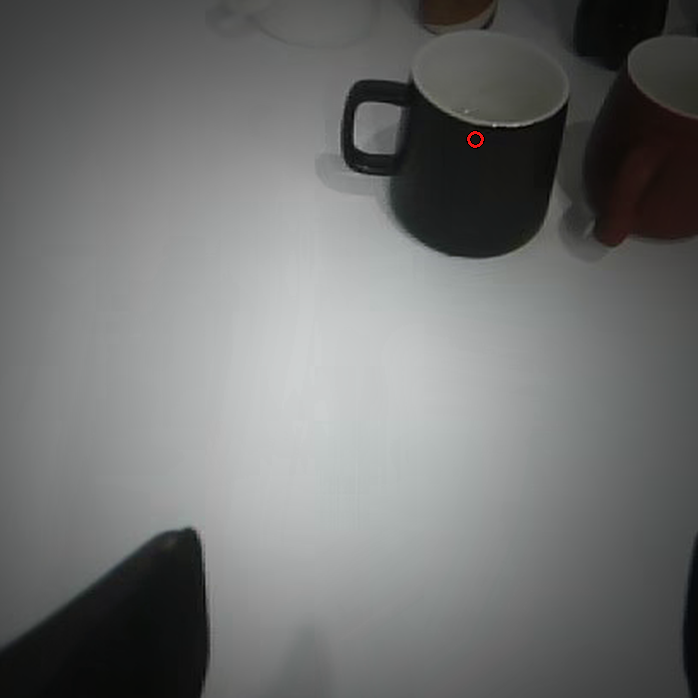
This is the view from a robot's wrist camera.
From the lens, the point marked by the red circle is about 395 millimeters away.
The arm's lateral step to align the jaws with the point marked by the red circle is 19 millimeters right.
